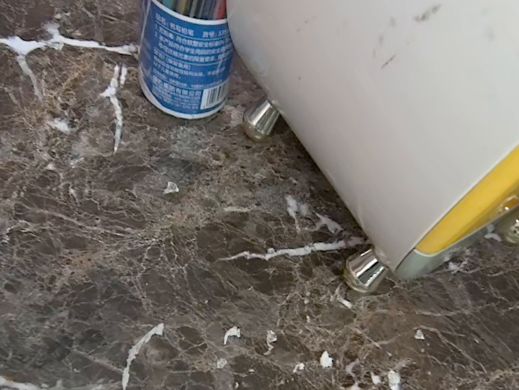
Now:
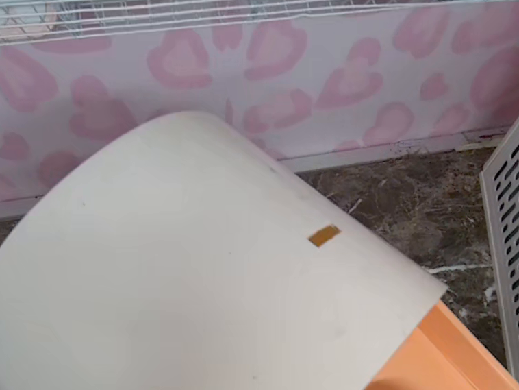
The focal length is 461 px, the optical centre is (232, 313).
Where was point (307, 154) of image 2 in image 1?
out of view
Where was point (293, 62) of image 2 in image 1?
out of view
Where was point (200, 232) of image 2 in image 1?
out of view
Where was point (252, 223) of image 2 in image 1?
out of view
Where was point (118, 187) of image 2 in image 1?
out of view
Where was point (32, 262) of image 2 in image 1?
out of view
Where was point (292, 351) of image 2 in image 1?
out of view
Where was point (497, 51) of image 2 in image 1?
out of view
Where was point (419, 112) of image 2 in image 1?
out of view
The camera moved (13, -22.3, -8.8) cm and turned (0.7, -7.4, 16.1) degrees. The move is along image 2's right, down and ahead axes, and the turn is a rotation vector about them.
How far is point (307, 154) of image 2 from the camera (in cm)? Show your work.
Match in image 1: out of view, so can't triangulate
Depth by eye: about 52.5 cm
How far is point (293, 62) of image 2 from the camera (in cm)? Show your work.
Match in image 1: out of view, so can't triangulate
Depth by eye: about 42.0 cm
